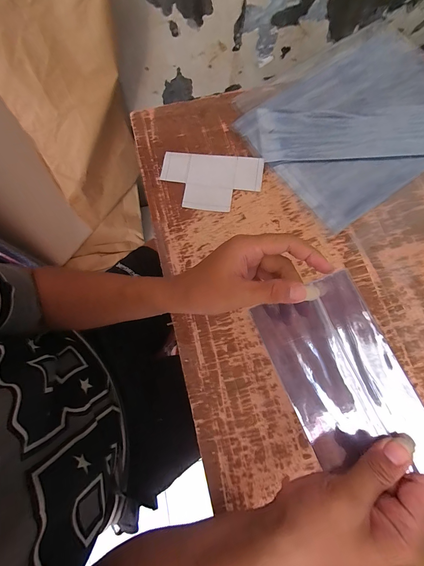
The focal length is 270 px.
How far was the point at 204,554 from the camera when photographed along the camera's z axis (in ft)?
0.890

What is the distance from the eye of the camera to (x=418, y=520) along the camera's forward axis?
0.717 feet

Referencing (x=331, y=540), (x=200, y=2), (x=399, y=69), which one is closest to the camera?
(x=331, y=540)

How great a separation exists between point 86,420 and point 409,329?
0.464 m

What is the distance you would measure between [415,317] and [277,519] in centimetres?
31.7

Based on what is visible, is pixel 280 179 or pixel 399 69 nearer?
pixel 280 179

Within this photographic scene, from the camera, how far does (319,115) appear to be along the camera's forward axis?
0.469 meters

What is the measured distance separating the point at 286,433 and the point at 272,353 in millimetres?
96

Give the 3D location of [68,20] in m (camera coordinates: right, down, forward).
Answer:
(-0.287, -0.522, 0.485)

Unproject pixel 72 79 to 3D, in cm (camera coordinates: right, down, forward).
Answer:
(-34.4, -49.9, 60.5)

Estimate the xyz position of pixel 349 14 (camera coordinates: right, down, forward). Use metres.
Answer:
(0.382, -0.752, 0.727)

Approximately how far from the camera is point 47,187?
861 mm

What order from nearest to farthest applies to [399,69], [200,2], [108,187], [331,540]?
[331,540] < [399,69] < [200,2] < [108,187]

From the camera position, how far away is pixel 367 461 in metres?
0.236

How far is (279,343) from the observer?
37.8 cm

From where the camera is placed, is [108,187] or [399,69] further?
[108,187]

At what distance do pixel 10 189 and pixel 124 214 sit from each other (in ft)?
1.414

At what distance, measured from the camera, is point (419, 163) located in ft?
1.491

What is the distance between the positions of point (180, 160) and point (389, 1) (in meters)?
0.828

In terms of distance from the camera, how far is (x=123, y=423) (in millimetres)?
455

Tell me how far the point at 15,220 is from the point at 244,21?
3.196 feet

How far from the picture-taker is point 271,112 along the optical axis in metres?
0.458

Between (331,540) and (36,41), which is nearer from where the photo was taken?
(331,540)
